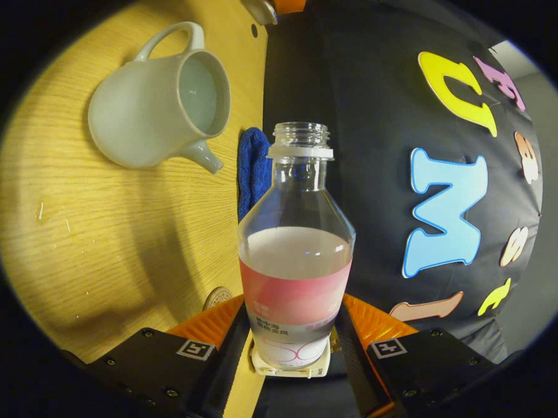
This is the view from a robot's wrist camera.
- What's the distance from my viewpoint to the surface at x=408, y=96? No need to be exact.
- around 34 cm
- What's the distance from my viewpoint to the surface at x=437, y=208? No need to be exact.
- around 40 cm
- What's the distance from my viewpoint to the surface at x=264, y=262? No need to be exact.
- around 8 cm
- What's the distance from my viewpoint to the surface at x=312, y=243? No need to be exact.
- around 8 cm
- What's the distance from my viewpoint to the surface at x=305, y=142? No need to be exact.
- around 8 cm
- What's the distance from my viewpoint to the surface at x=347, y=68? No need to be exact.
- around 36 cm
